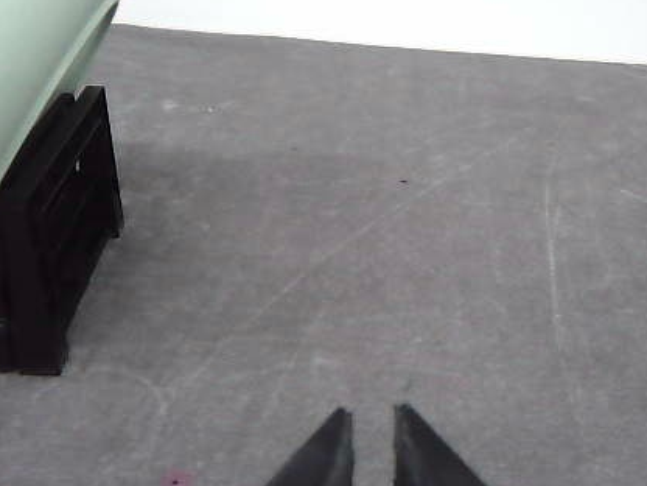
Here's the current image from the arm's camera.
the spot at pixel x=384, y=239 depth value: 393 millimeters
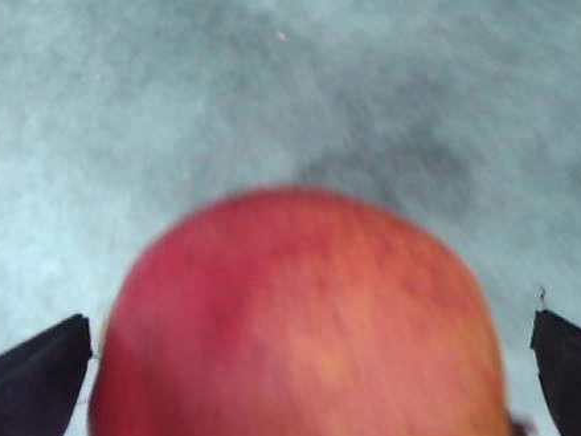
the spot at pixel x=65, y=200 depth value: 158 millimeters
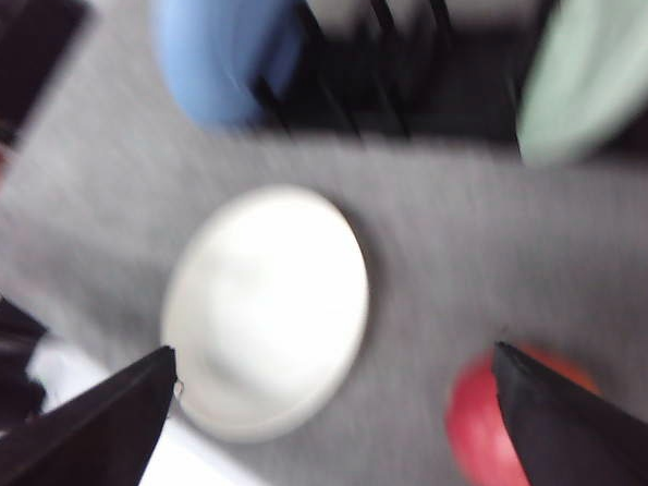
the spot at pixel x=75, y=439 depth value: 83 millimeters
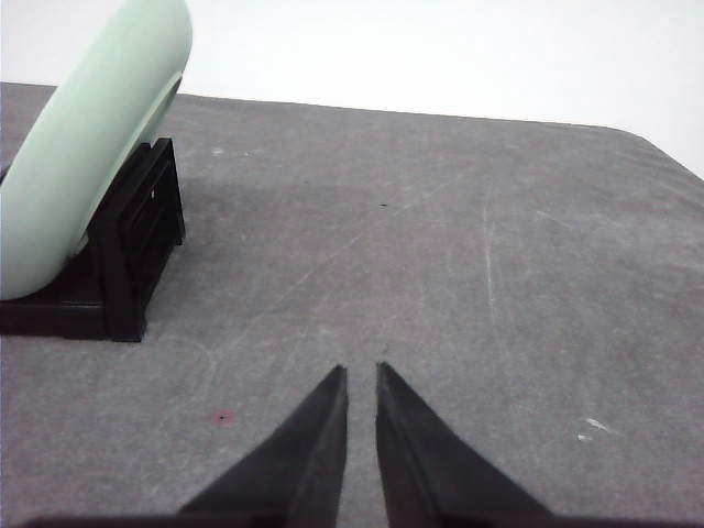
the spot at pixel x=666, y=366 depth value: 306 millimeters
